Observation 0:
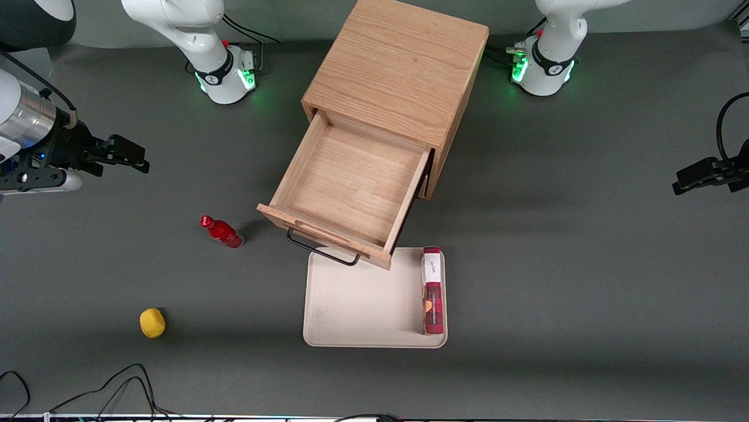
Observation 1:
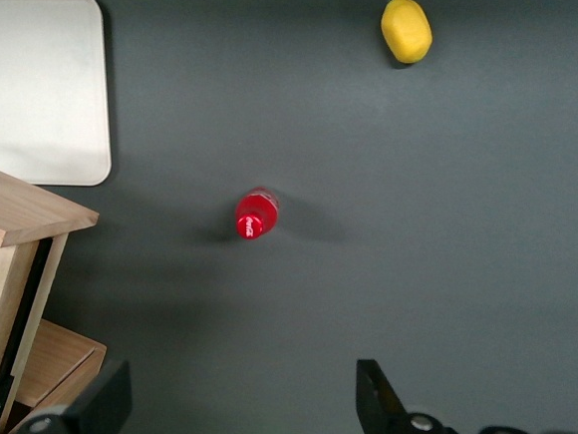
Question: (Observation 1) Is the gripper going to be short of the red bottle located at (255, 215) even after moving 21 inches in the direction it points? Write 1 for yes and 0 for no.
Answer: 0

